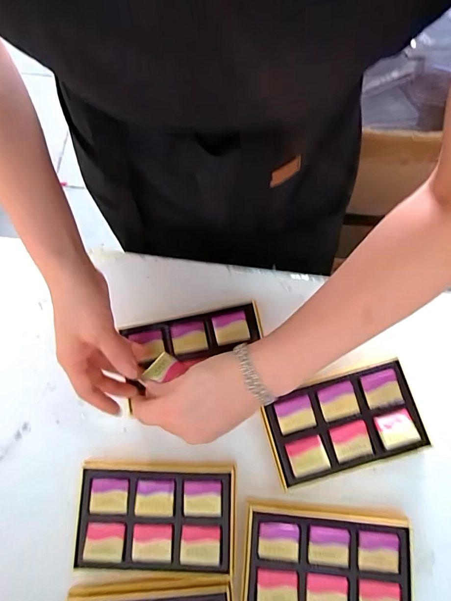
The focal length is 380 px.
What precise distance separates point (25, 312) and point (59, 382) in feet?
0.332

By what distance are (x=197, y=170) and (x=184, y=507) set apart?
34.3 cm

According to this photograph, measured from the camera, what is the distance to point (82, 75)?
22.1 cm

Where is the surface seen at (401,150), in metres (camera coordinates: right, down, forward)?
(0.277, -0.236, 0.600)

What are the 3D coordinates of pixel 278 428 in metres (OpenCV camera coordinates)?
(0.057, 0.138, 0.411)

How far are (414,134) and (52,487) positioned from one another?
0.666 metres

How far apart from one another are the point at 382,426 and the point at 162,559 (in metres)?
0.266

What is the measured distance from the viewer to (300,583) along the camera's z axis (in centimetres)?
37.6

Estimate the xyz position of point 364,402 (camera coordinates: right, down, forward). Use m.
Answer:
(0.152, 0.111, 0.414)

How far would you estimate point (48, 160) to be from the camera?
0.350m

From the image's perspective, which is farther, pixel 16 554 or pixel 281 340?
pixel 16 554

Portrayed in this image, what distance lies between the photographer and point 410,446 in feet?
1.332

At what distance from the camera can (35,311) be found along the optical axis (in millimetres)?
488

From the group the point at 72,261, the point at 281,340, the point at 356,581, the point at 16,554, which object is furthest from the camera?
the point at 16,554

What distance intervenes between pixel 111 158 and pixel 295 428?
1.125ft

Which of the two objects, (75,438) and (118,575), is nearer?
(118,575)

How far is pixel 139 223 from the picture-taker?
49.0cm

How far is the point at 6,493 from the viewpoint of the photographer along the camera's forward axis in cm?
43.3

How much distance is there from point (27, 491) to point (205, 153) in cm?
41.6

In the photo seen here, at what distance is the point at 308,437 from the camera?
408 millimetres

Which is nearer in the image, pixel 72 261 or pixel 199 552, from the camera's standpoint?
pixel 72 261

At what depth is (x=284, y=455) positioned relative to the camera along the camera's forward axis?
1.328ft

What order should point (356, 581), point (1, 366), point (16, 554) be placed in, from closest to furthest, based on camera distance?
point (356, 581)
point (16, 554)
point (1, 366)
